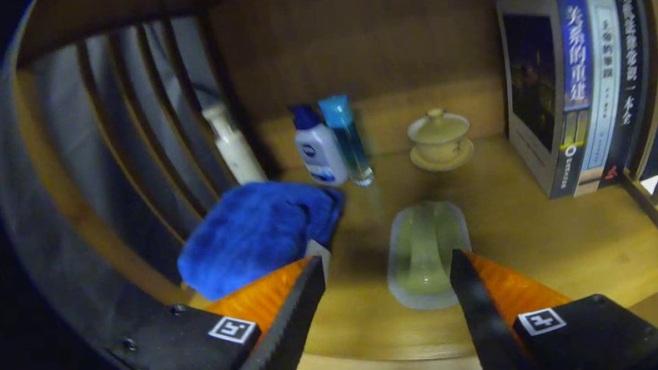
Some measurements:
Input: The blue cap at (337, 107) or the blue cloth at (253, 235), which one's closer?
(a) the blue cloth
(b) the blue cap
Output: (a)
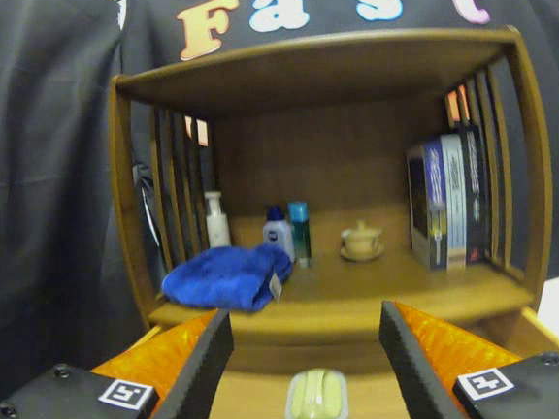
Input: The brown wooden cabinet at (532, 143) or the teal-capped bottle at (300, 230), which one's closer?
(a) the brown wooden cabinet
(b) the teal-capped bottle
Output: (a)
